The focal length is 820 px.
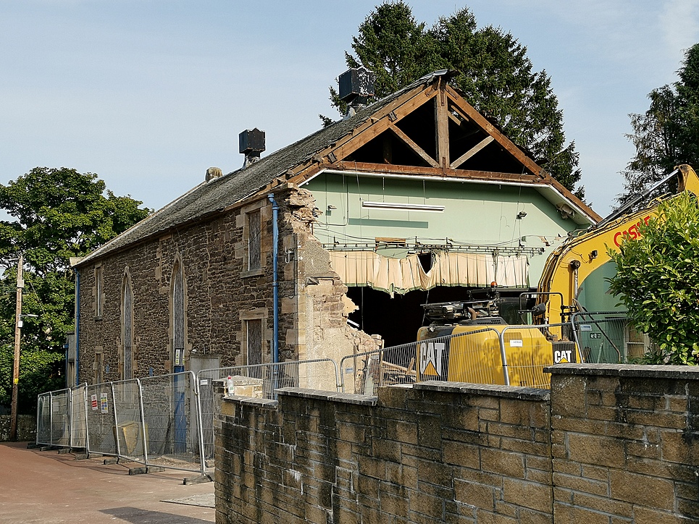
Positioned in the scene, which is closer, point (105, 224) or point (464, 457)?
point (464, 457)

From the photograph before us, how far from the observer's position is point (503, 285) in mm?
23822

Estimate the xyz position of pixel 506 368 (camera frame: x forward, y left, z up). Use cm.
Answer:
(1026, -196, -133)

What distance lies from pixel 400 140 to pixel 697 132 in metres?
17.8

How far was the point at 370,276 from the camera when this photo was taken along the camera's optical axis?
2139cm

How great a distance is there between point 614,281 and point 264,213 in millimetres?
11378

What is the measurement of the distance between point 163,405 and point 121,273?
1329cm

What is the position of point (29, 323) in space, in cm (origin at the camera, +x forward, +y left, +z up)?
(4252, 1652, -316)

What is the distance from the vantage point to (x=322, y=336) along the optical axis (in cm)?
1834

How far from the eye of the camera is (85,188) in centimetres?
4493

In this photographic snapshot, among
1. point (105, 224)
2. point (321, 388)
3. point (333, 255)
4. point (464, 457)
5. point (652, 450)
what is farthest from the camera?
point (105, 224)

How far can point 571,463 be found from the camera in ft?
16.2

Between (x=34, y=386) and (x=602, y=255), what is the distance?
117 feet

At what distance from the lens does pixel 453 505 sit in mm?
5976

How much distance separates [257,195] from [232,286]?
2.82 meters

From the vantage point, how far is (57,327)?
139 ft

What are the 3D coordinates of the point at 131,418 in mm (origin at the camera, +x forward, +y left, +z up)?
(19288, 5105, -3672)

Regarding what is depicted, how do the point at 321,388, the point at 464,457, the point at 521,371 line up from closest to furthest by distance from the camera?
the point at 464,457 < the point at 521,371 < the point at 321,388

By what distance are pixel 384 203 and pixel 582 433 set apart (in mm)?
17828

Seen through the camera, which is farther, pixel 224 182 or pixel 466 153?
pixel 224 182

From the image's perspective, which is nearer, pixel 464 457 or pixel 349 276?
pixel 464 457

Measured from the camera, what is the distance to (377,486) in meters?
6.86

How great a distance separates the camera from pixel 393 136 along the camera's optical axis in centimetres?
2367
